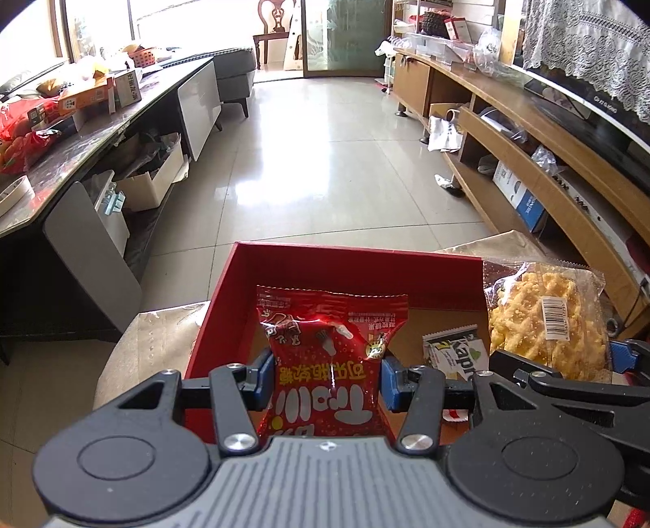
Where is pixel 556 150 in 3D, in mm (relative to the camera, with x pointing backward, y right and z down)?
(-367, 385, -222)

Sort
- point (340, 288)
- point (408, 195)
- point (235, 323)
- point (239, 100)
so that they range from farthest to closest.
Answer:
point (239, 100) > point (408, 195) > point (340, 288) > point (235, 323)

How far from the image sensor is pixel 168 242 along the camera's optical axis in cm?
74.1

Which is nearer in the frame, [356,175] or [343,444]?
[343,444]

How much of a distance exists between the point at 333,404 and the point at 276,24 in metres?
3.49

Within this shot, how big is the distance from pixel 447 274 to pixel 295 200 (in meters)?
0.68

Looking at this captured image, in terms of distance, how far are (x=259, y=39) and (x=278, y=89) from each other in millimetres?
1253

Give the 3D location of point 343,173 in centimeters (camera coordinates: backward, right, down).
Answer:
(-95.5, 4.7, -35.9)

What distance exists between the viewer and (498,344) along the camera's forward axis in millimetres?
148

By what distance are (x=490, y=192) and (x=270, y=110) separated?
4.075ft

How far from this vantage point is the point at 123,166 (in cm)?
60.2

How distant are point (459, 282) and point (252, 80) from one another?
1.61m

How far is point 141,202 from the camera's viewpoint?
616 millimetres

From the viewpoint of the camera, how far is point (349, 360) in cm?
12.8

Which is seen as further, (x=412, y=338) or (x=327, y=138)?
(x=327, y=138)

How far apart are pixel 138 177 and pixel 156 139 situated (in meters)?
0.20

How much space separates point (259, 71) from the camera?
224.0 cm

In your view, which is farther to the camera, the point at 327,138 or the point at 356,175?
the point at 327,138

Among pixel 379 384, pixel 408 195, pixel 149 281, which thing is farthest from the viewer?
pixel 408 195

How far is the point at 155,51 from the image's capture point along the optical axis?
106.1 centimetres

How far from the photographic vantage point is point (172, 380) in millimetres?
82

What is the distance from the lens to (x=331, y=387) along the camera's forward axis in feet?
0.41

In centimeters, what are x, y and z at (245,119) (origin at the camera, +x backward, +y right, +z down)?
(-133.4, -41.9, -82.3)
